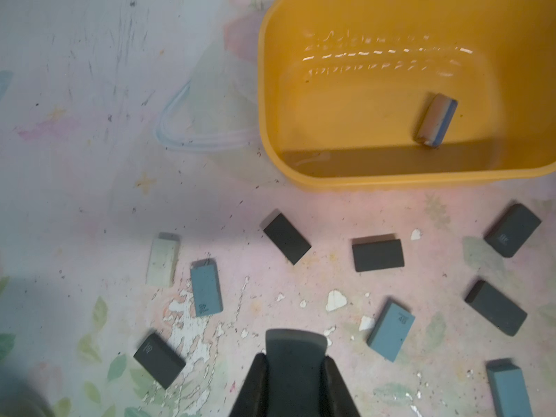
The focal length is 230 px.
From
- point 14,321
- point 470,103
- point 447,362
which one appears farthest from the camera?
point 14,321

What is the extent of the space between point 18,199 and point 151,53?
0.210 m

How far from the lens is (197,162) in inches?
10.09

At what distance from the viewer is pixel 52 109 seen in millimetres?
285

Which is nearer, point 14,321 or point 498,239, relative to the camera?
point 498,239

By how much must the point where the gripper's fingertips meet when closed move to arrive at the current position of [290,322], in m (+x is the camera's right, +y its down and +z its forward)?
(0.007, 0.049, 0.129)

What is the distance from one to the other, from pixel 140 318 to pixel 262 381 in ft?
0.715

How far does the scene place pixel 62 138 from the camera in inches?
10.94

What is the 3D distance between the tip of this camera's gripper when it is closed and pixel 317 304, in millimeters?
137

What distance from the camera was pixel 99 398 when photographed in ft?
0.759

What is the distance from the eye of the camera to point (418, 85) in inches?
9.38

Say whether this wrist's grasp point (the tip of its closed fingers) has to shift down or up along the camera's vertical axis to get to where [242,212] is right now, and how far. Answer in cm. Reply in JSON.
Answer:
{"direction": "up", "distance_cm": 4.9}

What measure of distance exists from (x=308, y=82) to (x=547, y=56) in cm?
20.3

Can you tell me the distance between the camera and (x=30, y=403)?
23.7cm

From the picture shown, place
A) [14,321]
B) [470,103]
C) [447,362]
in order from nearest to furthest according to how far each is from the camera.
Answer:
[447,362] < [470,103] < [14,321]

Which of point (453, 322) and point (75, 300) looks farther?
point (75, 300)

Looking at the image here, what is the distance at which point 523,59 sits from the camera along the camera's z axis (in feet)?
0.684

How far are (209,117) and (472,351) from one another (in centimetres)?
33.8

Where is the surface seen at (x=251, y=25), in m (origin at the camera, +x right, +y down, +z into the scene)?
(-0.029, -0.192, 0.273)

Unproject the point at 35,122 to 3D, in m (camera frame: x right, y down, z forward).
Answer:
(-0.274, -0.091, 0.284)

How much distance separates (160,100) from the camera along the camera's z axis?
0.892 feet

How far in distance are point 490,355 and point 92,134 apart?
1.496ft

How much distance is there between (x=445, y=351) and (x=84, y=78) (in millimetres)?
467

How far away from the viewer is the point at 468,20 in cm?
21.7

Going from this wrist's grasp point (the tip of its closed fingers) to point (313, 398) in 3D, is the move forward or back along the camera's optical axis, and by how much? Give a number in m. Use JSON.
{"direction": "back", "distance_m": 0.018}

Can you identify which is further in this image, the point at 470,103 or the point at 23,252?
the point at 23,252

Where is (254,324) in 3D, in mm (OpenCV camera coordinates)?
(-22, 106, 225)
